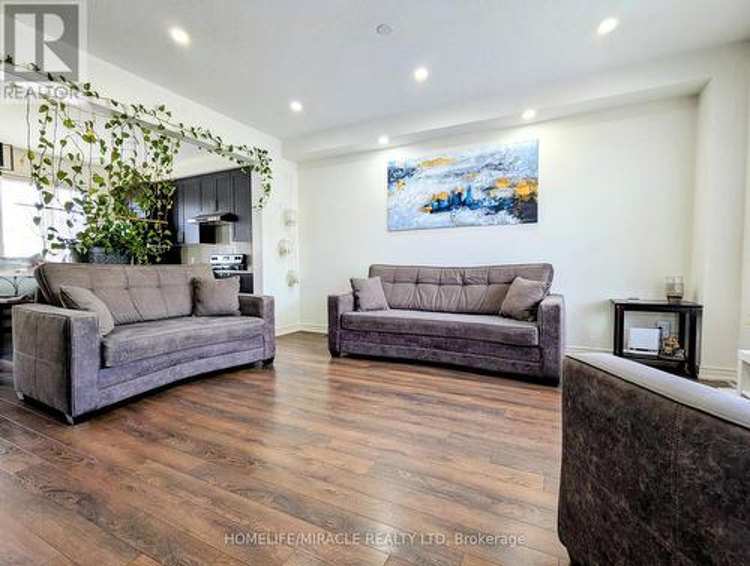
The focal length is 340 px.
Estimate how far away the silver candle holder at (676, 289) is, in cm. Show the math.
Endpoints: (674, 276), (674, 302)
True span: about 23.5 cm
Span in the image = 302 - 276 = 26 px
Distance from the camera = focal length * true span / span in the image = 340 * 23.5 / 26 = 307.3 cm
